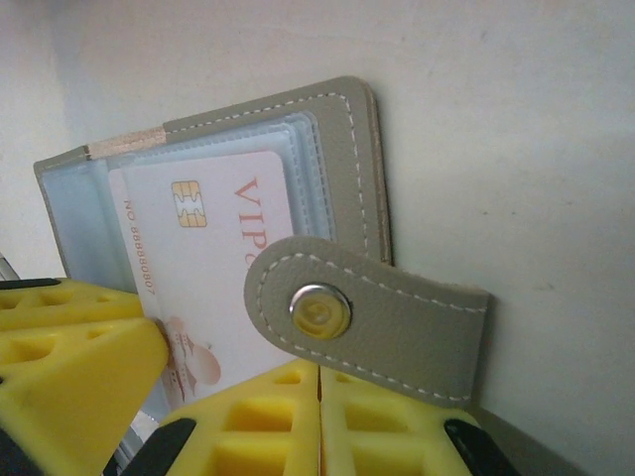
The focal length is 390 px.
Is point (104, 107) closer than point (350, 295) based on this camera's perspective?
No

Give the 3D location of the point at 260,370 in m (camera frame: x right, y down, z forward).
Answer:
(-0.013, 0.032, 0.093)

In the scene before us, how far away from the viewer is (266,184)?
80 millimetres

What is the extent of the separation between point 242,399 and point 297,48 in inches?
2.79

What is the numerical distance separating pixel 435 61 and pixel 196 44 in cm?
7.2

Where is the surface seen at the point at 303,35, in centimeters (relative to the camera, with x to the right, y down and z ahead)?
(-0.3, -4.2, 8.0)

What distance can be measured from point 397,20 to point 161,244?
0.074 metres

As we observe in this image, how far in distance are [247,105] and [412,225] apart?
4.2cm

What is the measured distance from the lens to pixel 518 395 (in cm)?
6.5

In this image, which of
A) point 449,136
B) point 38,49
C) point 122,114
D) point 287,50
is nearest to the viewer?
point 449,136

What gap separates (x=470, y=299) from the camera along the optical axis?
0.064 metres

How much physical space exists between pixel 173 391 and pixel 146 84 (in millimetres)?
100

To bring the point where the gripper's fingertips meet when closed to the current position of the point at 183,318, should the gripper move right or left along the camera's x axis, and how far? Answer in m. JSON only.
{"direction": "left", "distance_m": 0.037}

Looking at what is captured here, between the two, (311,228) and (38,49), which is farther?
(38,49)

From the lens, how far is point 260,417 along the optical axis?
72 millimetres

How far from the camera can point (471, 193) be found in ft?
0.207

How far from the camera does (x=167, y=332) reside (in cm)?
11.0

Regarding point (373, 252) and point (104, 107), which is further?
point (104, 107)

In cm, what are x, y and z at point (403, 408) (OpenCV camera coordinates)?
(1.6, 3.0, 6.9)

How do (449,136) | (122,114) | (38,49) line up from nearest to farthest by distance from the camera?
(449,136)
(122,114)
(38,49)

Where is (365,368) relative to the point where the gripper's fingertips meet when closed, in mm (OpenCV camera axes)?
(7, -11, -26)

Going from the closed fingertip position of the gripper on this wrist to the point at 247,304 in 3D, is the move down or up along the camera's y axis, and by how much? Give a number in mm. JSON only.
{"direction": "up", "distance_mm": 21}

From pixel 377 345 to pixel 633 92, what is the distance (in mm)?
50

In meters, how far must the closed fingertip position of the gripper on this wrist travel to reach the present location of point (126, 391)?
0.049

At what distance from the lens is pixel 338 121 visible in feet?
0.236

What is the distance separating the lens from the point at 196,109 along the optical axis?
4.44 inches

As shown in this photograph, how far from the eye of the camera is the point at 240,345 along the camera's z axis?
9.4cm
